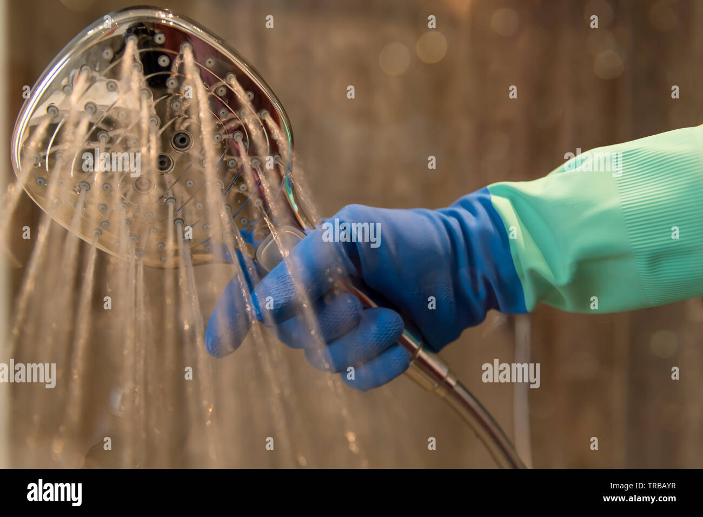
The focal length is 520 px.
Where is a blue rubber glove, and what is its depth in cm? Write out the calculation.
Pixel: (397, 270)
Endpoints: (206, 337), (510, 253)
Apparent size = sqrt((510 - 206)**2 + (337 - 253)**2) = 315 px
Physical size ~ 18.4 cm
Distance = focal length * physical size / apparent size = 520 * 18.4 / 315 = 30.4 cm
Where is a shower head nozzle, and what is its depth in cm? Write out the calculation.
Pixel: (157, 140)
Endpoints: (30, 98), (294, 189)
Apparent size = sqrt((294 - 30)**2 + (189 - 98)**2) = 279 px
Physical size ~ 12.1 cm
Distance = focal length * physical size / apparent size = 520 * 12.1 / 279 = 22.6 cm
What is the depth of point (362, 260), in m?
0.30
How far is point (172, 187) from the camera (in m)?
0.23
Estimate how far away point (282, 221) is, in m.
0.27
